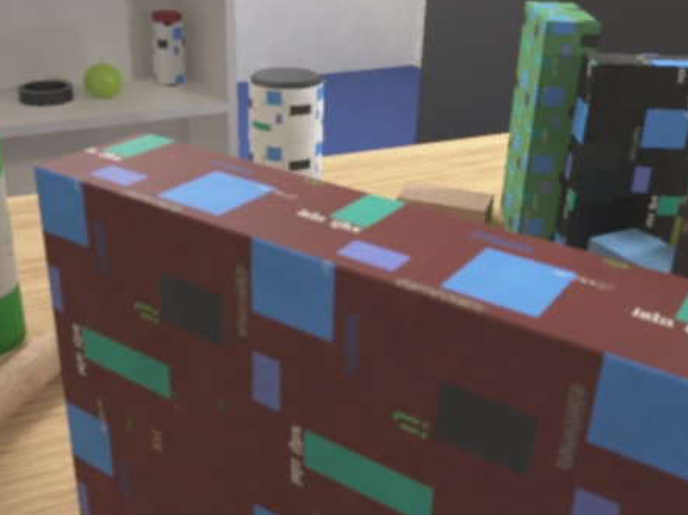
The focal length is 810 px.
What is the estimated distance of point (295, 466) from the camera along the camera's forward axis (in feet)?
0.937

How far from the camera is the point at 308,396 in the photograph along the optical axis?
10.61 inches

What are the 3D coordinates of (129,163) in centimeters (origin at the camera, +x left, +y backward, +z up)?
(8.5, -31.6, 3.7)

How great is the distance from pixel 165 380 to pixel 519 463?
144 mm

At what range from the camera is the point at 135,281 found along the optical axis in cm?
30.0

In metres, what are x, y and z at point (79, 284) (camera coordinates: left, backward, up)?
(0.106, -0.321, -0.011)

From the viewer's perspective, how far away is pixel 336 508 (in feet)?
0.924

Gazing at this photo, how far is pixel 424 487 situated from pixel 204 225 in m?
0.110

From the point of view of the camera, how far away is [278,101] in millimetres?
690

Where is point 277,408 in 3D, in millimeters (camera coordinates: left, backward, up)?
(23, -280, -52)

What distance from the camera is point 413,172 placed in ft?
2.795

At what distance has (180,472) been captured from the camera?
32.7 centimetres

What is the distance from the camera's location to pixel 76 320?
1.086ft

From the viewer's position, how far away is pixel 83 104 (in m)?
1.412

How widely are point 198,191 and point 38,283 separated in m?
0.362
